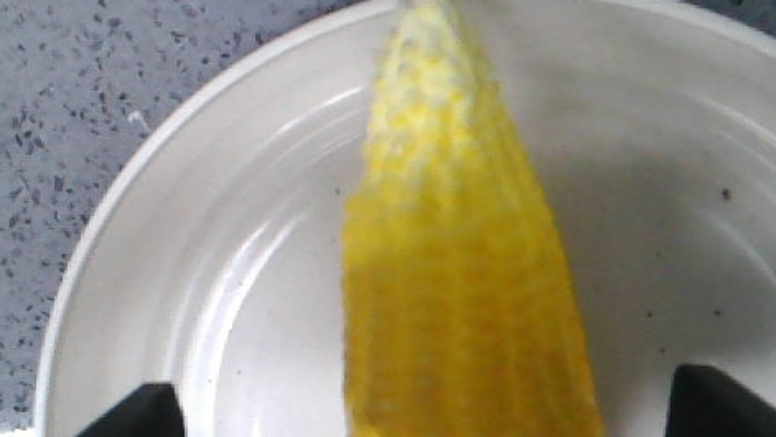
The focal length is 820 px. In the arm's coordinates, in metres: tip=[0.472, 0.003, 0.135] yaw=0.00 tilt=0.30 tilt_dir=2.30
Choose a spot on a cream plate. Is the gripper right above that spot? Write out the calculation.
Cream plate: at (760, 228)
Spot straight below the gripper: (428, 418)
Error right in the picture ≈ 0.057 m
Error up in the picture ≈ 0.023 m
Picture right, in the arm's axes = (cos(yaw), sin(yaw)) = (cos(0.00), sin(0.00)) = (1.000, 0.000)
Picture up, in the arm's axes = (-sin(yaw), cos(yaw)) = (0.000, 1.000)
Move = error right · picture right + error up · picture up = 0.057 · (1.000, 0.000) + 0.023 · (0.000, 1.000) = (0.057, 0.023) m
Target = tip + move = (0.472, 0.003) + (0.057, 0.023) = (0.529, 0.026) m
Length of the move = √(0.057² + 0.023²) = 0.061 m
Lined up (within 0.02 m)? 0.061 ≥ 0.02, so no
